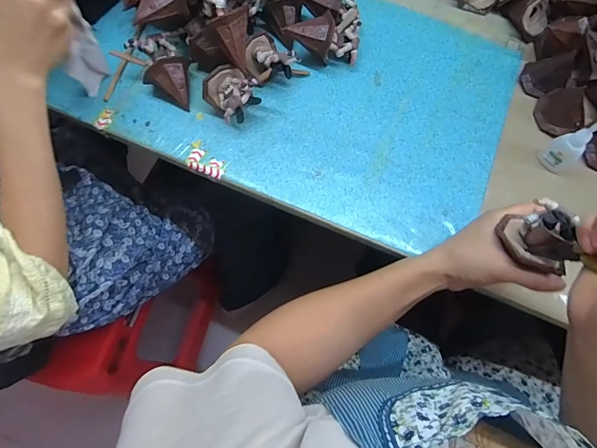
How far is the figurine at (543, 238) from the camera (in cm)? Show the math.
Opposite edges: (495, 233), (576, 233)
True size ≈ 7.2 cm
Size in the image = 576 - 495 = 81 px
Focal length ≈ 360 px
Depth = focal length * true size / size in the image = 360 * 7.2 / 81 = 32.0 cm
